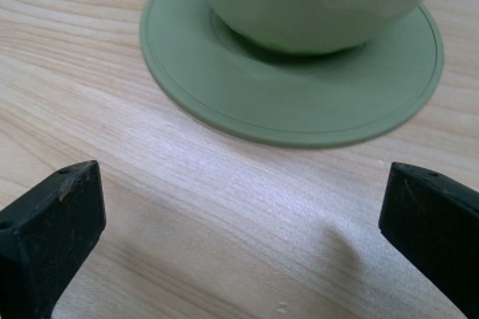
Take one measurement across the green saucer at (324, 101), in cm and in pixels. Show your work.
Physical span ≈ 14.0 cm
Edge pixels: (151, 71), (439, 78)
Span in the image = √((439 - 151)² + (78 - 71)²) = 288 px
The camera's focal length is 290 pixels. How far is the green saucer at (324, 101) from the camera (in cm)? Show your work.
Distance from the camera = focal length × physical span / span in the image = 290 × 14.0 / 288 = 14.1 cm
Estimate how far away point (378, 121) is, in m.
0.13
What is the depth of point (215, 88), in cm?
13.5
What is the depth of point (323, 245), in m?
0.10
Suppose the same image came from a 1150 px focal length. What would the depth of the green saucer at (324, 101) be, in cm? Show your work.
Distance from the camera = focal length × physical span / span in the image = 1150 × 14.0 / 288 = 55.9 cm
